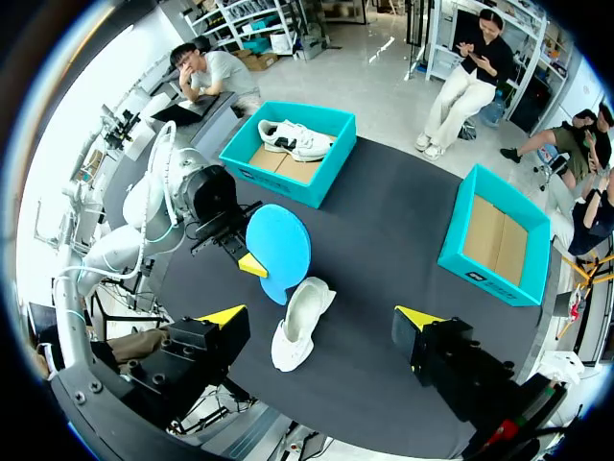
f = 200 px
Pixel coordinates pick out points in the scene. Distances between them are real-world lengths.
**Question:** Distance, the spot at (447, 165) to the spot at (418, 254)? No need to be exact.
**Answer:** Roughly 137 cm in a straight line.

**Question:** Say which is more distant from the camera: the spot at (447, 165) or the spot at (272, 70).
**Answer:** Looks like the spot at (272, 70).

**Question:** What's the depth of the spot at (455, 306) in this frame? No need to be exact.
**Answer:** The spot at (455, 306) sits about 47 cm away.

